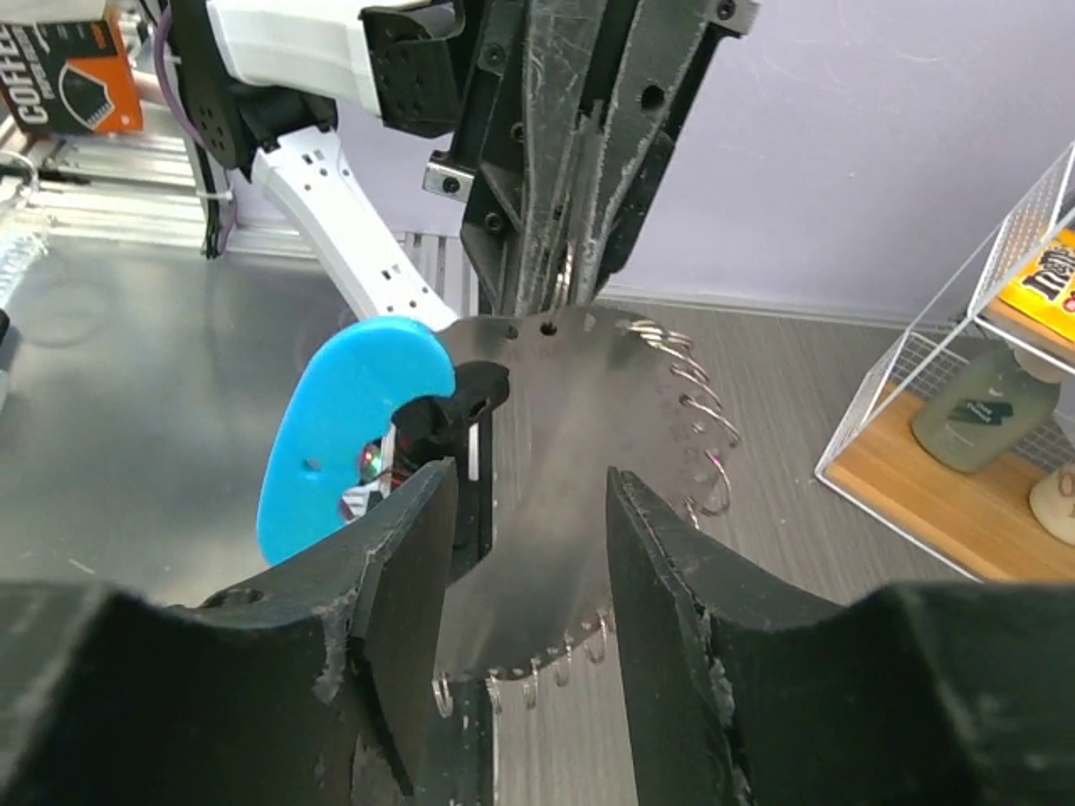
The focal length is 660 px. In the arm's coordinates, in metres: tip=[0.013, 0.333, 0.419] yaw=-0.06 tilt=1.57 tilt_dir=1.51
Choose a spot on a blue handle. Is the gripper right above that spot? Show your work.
Blue handle: pixel (387, 361)
Where the gripper would land: (443, 794)
Error right in the image ≈ -0.036 m
Error up in the image ≈ 0.031 m
Image right, in the arm's axes = (cos(yaw), sin(yaw)) = (cos(-0.06), sin(-0.06)) = (0.998, -0.060)
Image up, in the arm's axes = (-sin(yaw), cos(yaw)) = (0.060, 0.998)
Move = error right · image right + error up · image up = -0.036 · (0.998, -0.060) + 0.031 · (0.060, 0.998) = (-0.034, 0.033) m
New position = tip + move = (0.013, 0.333) + (-0.034, 0.033) = (-0.021, 0.366) m
Distance to move = √((-0.034)² + 0.033²) = 0.047 m
Lined up (within 0.02 m)? 0.047 ≥ 0.02, so no
